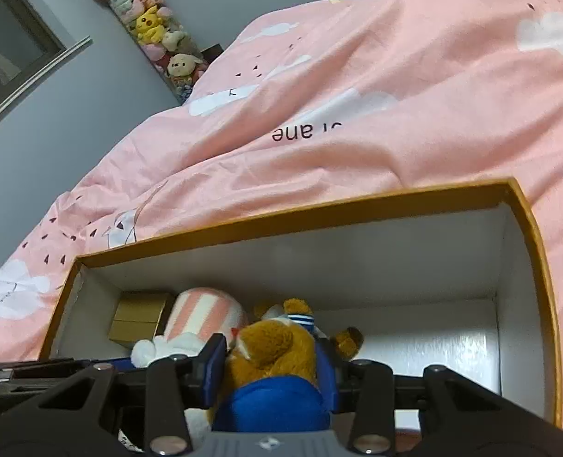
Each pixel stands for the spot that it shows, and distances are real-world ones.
A straight line from the spot at pixel (383,231) to the spot at pixel (424,268) would be 42 millimeters long.
Checking the spot at pixel (95,162) against the spot at pixel (306,31), the one with less depth is the spot at pixel (306,31).
The range from the camera to the spot at pixel (383,231) is 161 millimeters.
The distance from the camera to the spot at pixel (330,139) comes out to 314 millimeters.
The real-world distance between the spot at pixel (420,137) and the spot at pixel (37,279) is approximately 530 millimeters.
In the comparison between the spot at pixel (424,268) and the spot at pixel (420,137), the closer to the camera is the spot at pixel (424,268).
